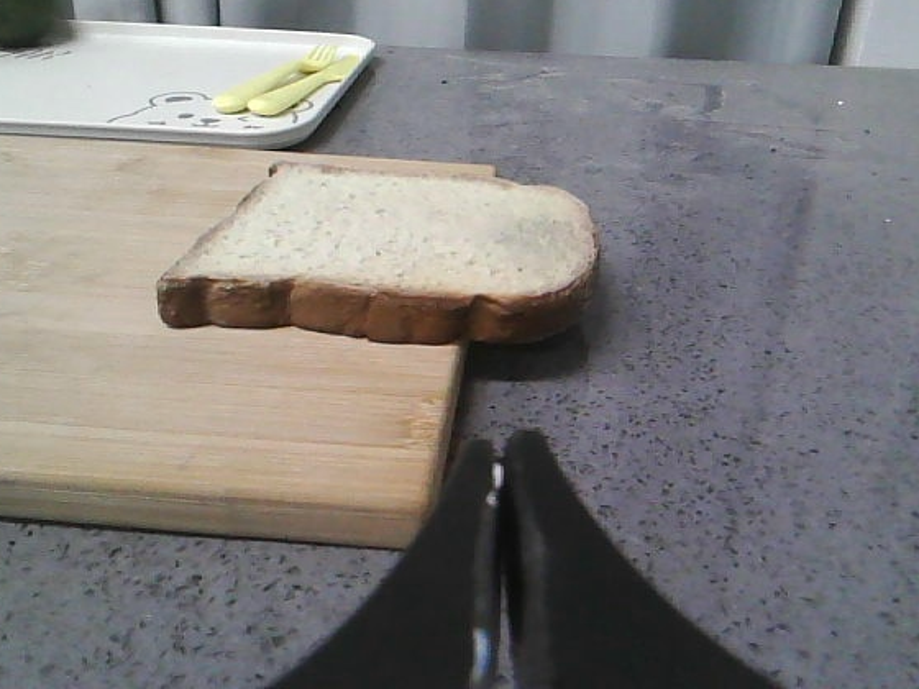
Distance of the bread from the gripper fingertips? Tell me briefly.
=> Something like 177 mm.
